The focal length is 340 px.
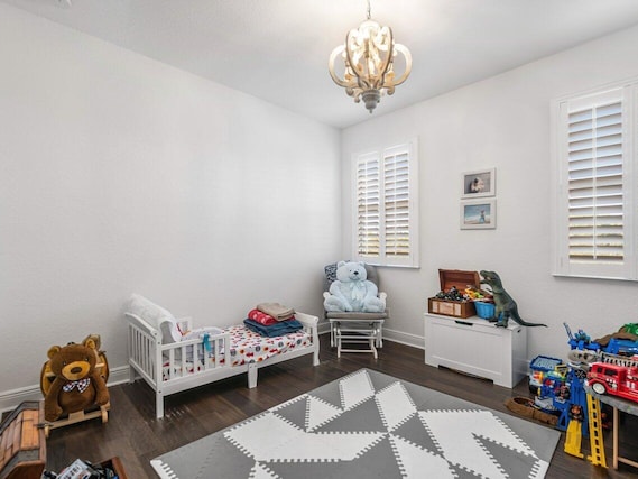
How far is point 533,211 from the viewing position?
3.00 metres

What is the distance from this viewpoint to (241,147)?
12.0ft

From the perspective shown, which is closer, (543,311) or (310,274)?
(543,311)

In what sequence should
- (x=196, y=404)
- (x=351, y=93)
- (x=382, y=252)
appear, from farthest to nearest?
1. (x=382, y=252)
2. (x=196, y=404)
3. (x=351, y=93)

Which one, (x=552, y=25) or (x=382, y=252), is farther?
(x=382, y=252)

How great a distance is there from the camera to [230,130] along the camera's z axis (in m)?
3.57

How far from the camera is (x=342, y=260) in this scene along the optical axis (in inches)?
184

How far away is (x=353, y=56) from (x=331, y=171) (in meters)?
2.58

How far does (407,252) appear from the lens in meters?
3.95

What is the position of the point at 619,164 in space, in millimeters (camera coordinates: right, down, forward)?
(2273, -568, 2512)

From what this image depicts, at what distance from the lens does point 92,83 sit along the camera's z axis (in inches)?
107

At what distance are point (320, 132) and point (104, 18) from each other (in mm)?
2556

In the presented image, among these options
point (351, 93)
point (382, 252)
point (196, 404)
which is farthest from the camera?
point (382, 252)

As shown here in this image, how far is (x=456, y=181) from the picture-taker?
3.53m

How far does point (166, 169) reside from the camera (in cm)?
312

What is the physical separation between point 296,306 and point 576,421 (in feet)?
9.36

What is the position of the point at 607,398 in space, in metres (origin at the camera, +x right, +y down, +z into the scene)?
(1.51, 0.83, 1.74)

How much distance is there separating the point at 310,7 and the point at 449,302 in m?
2.70

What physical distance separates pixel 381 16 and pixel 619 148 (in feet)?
6.70

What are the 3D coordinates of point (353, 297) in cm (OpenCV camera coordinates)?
(40, 66, 382)

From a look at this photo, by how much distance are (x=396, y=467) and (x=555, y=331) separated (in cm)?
201

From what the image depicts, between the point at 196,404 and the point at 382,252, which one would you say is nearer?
the point at 196,404

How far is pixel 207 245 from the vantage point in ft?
11.1
